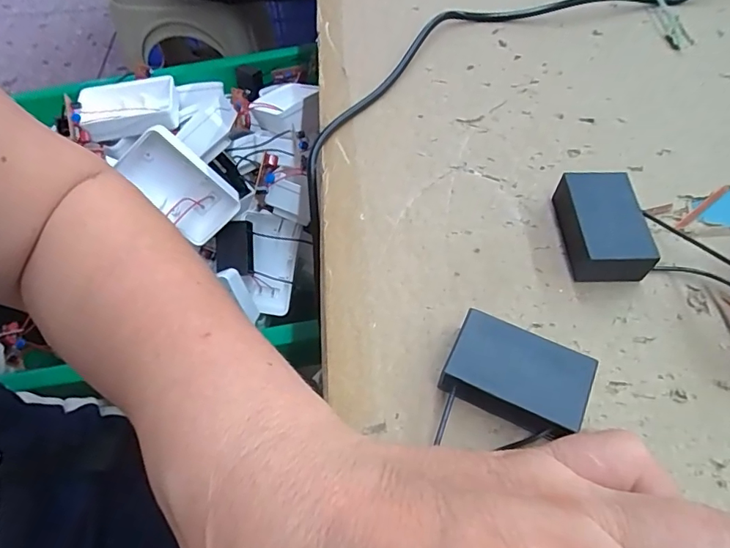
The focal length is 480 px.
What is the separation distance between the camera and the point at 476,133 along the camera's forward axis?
0.847 ft

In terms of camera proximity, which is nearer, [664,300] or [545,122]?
[664,300]

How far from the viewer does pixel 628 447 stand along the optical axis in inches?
4.48

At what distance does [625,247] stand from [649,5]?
228 mm

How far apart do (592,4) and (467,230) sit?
20.5cm

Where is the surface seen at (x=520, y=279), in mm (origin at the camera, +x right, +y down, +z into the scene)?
(67, 2, 206)

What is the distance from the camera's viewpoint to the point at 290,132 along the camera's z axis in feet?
1.385

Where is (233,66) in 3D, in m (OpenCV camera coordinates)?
(-0.162, -0.256, 0.585)

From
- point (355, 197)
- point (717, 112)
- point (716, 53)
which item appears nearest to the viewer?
point (355, 197)

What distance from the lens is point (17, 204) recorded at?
187 millimetres

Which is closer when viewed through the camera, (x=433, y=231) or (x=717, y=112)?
(x=433, y=231)

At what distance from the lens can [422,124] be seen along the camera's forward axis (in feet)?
0.861

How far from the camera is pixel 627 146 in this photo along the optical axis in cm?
24.8

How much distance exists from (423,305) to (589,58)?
0.681 feet

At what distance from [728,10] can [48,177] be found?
41.7 centimetres

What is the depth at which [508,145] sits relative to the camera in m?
0.251

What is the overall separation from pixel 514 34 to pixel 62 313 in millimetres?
300

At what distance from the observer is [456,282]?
0.679 ft

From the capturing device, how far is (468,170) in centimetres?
24.3

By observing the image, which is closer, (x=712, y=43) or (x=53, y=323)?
(x=53, y=323)

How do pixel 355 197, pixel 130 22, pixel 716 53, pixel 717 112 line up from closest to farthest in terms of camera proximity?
pixel 355 197 → pixel 717 112 → pixel 716 53 → pixel 130 22

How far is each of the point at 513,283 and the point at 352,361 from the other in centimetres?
7.8

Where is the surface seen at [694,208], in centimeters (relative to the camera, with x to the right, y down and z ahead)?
(15.6, -3.1, 22.5)
